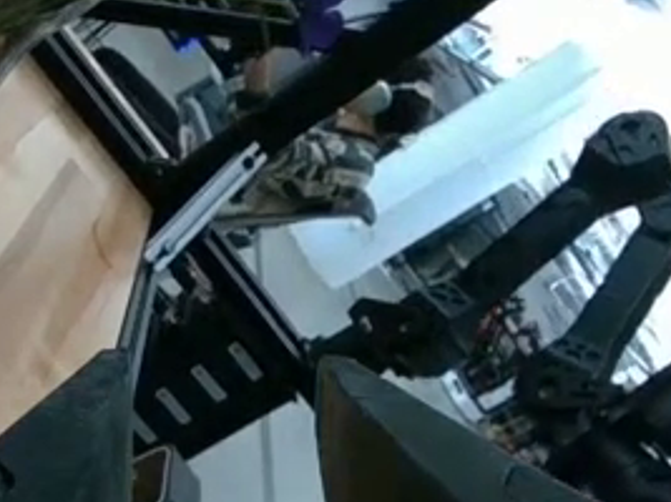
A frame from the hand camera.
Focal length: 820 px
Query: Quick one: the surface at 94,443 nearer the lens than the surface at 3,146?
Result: yes
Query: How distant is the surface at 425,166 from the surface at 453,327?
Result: approximately 3.905 m
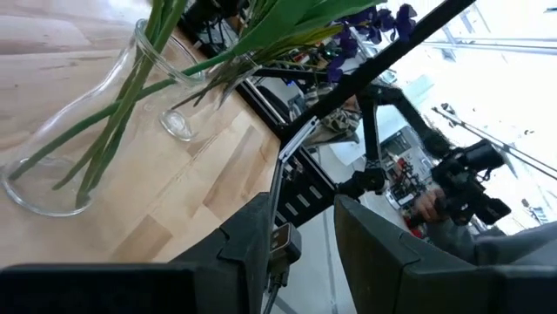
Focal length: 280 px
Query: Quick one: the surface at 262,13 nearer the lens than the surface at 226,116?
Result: yes
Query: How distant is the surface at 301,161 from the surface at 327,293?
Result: approximately 1.865 m
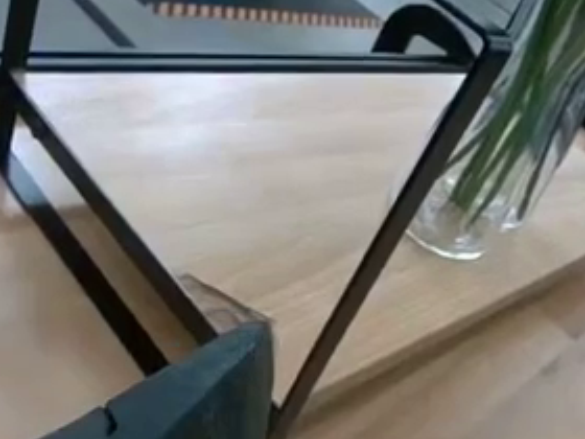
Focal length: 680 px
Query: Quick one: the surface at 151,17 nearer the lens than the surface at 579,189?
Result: no
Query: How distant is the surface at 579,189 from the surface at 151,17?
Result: approximately 2.456 m
